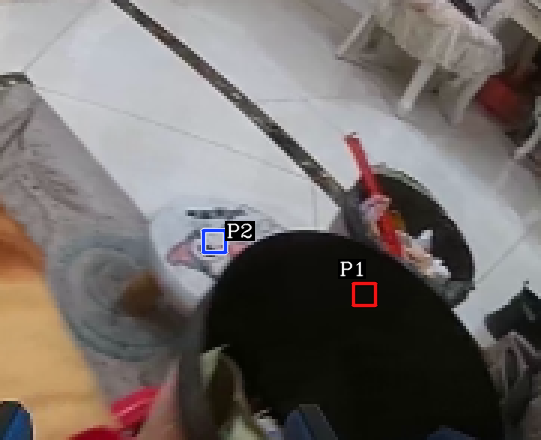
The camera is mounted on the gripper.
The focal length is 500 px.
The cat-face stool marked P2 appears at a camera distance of 0.764 metres.
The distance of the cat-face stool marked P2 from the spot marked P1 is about 0.455 metres.
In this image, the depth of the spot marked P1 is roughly 0.335 metres.
